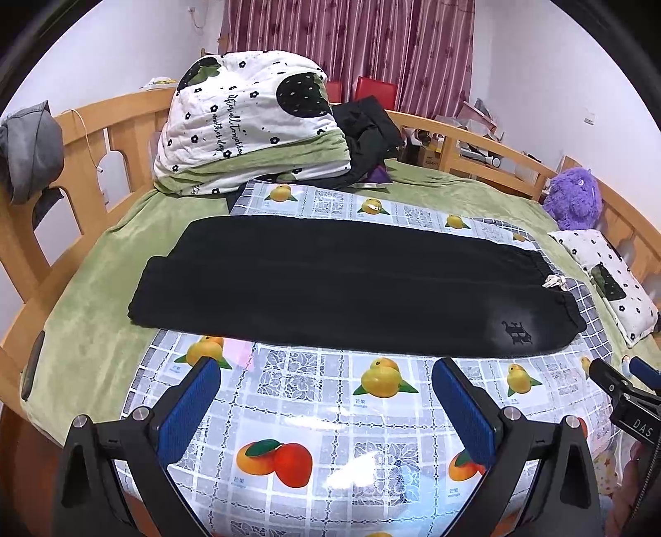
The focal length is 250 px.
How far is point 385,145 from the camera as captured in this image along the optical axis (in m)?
0.735

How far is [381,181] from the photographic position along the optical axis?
0.767 meters

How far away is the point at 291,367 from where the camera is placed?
318mm

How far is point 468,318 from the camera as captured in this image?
379 millimetres

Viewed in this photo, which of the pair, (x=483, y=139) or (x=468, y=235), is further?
(x=483, y=139)

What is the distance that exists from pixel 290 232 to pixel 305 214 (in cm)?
12.5

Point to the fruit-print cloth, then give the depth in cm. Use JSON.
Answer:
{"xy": [322, 397], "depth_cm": 29.0}

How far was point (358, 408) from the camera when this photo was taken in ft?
0.918

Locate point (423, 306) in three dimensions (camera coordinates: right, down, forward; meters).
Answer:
(0.159, 0.032, 0.396)

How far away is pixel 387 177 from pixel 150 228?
0.731 m

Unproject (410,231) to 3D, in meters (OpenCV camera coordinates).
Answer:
(0.196, -0.129, 0.559)

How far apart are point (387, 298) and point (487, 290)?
0.211 metres

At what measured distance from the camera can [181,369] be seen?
0.950 feet

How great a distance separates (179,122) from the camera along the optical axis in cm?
57.8

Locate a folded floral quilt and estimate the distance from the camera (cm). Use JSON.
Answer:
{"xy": [248, 124], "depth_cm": 58.1}

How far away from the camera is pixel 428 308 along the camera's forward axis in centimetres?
39.2

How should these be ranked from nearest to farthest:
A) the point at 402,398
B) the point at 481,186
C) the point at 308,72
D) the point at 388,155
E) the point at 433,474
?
the point at 433,474 < the point at 402,398 < the point at 308,72 < the point at 388,155 < the point at 481,186

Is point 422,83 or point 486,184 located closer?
point 486,184

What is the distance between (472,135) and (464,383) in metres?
1.246
